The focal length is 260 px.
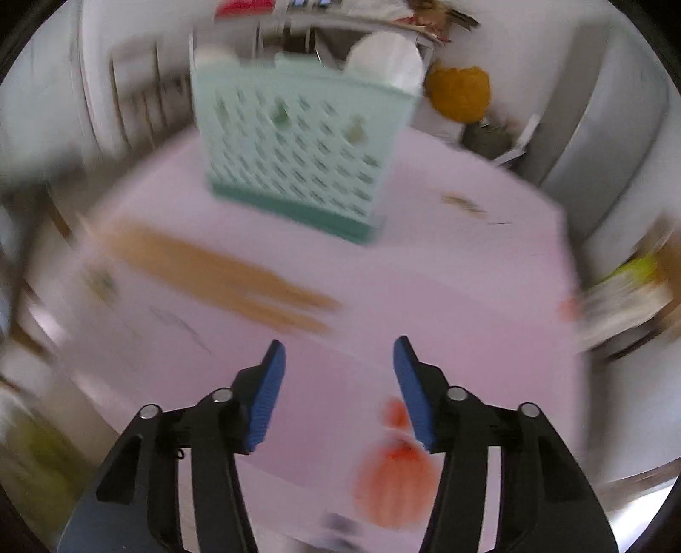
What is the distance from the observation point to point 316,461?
0.162m

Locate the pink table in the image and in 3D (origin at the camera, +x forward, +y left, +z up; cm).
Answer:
(447, 277), at (27.6, -12.3, 0.5)

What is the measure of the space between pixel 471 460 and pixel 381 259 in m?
0.236

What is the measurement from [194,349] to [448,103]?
1770mm

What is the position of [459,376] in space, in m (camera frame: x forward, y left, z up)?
(0.211, -0.112, -0.088)

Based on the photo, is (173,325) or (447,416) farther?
(173,325)

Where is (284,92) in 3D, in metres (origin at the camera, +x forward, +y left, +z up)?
(0.174, 0.044, 0.157)

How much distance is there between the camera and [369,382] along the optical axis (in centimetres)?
20.1

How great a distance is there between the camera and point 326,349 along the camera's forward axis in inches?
8.32

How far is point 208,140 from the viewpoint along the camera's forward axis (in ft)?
0.761

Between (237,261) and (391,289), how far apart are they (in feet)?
0.509

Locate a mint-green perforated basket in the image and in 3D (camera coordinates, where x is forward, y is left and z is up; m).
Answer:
(298, 141), at (0.209, 0.035, 0.126)

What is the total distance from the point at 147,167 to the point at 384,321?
44.5 centimetres

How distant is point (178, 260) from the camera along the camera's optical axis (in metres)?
0.237

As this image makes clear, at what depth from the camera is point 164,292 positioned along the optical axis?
21.6cm

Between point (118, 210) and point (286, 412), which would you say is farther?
point (118, 210)

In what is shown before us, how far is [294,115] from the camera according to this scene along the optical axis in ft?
0.621

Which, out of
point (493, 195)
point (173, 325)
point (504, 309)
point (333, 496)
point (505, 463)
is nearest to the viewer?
point (505, 463)

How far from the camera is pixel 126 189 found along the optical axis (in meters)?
0.293
